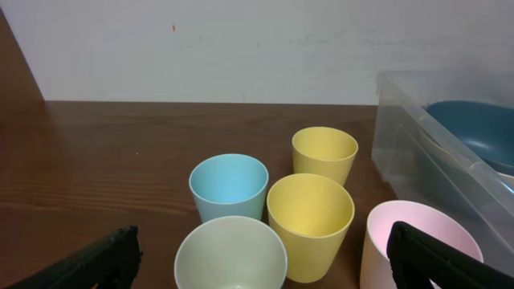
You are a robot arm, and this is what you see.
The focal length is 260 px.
Report the distance the container at (439, 177) lies ahead of the fingertips along the gripper's heading. Give it in inches. Digits only. 5.2
Which way is the dark blue bowl at (479, 121), left or right of the gripper jaws? right
How far am I from the pink cup at (416, 213), measured at the fingertips (inches)? Digits only. 7.5
How far is it, along the gripper's heading, from the fingertips to the dark blue bowl at (479, 121) (inches)? Digits only. 11.0
left or right to line up w/ the container at (439, 177)? right
